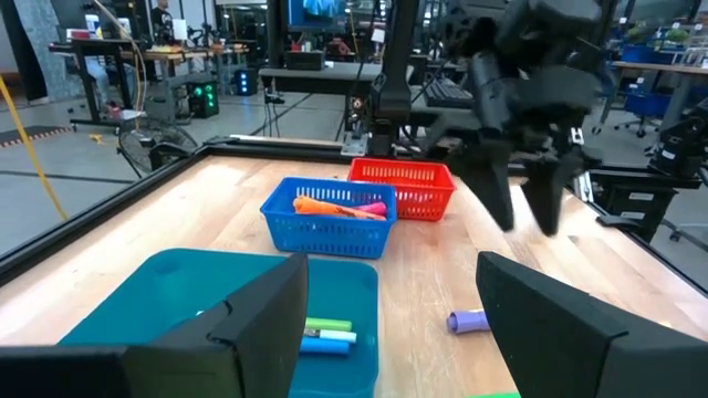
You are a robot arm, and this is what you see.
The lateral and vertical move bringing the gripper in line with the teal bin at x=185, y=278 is 0.157 metres left and 0.109 metres down.
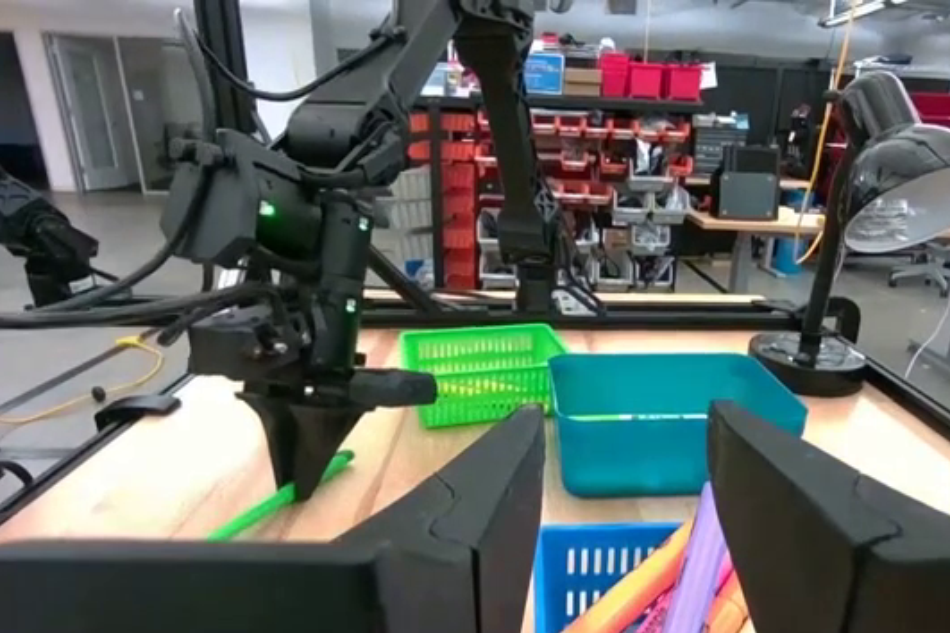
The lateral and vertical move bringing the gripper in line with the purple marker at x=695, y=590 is 0.049 metres right and 0.151 metres down.
